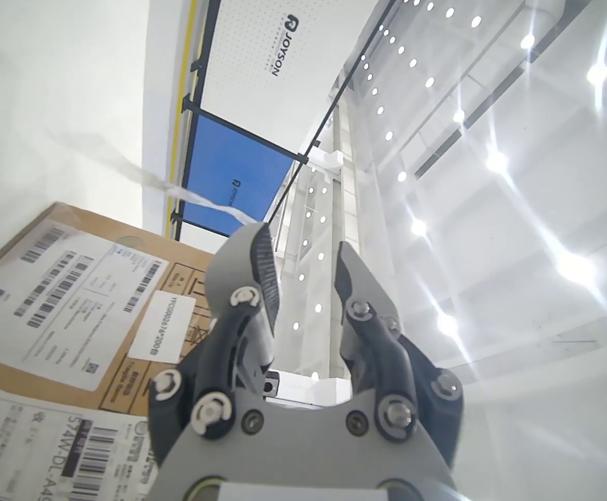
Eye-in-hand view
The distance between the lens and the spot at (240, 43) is 186 centimetres.
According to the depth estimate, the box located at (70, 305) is 16 centimetres from the camera.
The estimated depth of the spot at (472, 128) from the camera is 402 centimetres.
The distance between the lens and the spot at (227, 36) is 183 centimetres.
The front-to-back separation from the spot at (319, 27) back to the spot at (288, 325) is 441 centimetres.
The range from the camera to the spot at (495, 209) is 360 centimetres.
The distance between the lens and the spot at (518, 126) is 338 centimetres.
